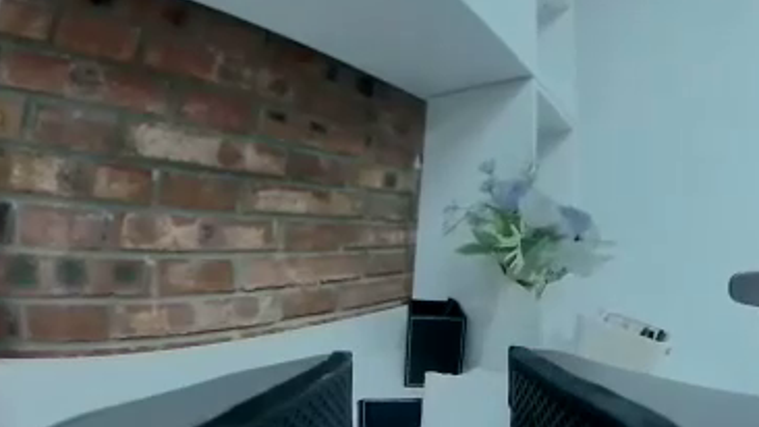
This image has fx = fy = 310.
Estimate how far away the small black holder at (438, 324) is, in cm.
46.5
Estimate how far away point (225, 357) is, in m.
0.35
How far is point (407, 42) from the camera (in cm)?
40.9
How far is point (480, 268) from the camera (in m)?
0.50
